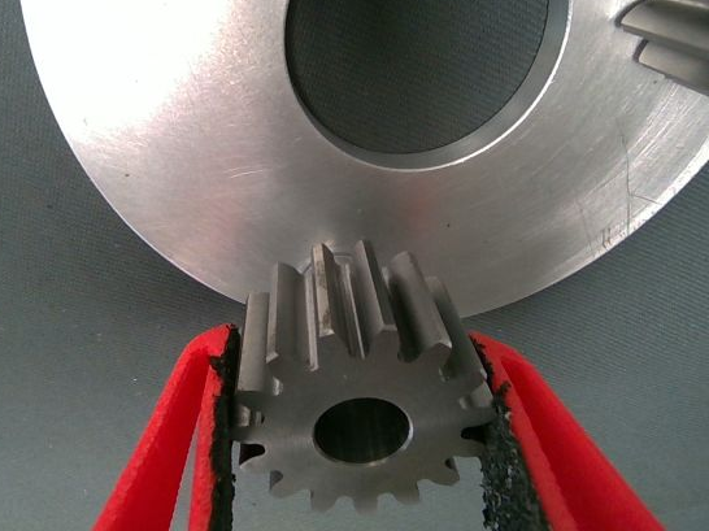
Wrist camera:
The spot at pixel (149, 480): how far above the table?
Its height is 6.1 cm.
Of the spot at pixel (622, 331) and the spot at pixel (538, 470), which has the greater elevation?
The spot at pixel (538, 470) is higher.
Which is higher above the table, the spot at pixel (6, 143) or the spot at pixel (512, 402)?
It's the spot at pixel (512, 402).
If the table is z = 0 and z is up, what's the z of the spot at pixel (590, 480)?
Its height is 6.5 cm.
